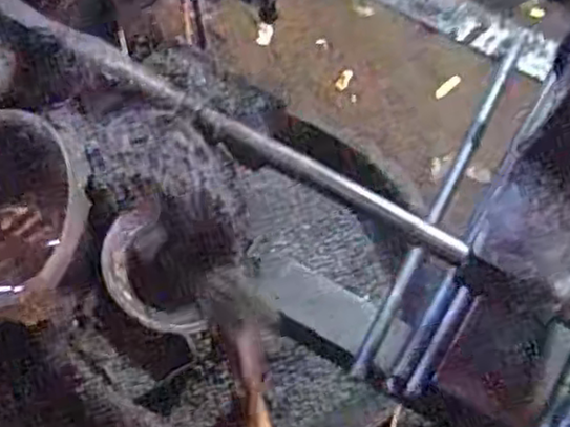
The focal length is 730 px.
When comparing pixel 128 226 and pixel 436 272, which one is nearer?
pixel 128 226

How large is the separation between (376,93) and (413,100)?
0.066m

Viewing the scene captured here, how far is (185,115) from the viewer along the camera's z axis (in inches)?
17.66

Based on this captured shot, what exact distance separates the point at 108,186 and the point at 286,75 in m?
0.896

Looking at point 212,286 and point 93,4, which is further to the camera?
point 93,4

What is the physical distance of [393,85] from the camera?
1.366m

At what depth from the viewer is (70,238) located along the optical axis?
17.56 inches

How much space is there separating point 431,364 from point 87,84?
28.0cm

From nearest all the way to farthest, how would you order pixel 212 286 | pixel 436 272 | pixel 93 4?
1. pixel 212 286
2. pixel 436 272
3. pixel 93 4

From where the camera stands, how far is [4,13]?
1.539 ft

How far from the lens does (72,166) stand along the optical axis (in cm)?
45.1

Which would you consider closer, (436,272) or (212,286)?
(212,286)

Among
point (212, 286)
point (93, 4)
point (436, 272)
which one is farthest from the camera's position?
point (93, 4)

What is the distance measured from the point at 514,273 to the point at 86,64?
0.281m

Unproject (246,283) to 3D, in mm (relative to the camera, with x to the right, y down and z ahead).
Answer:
(-24, 43, 443)

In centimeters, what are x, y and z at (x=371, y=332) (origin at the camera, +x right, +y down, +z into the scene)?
(5.6, 7.9, 48.2)

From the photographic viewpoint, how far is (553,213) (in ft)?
1.355

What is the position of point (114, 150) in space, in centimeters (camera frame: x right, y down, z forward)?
(-10.5, -3.8, 44.9)

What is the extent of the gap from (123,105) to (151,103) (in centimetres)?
1.8

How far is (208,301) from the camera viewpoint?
44.3cm

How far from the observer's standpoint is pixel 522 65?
23.35 inches

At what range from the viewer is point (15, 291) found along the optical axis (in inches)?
17.44

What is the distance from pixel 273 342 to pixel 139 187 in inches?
5.34
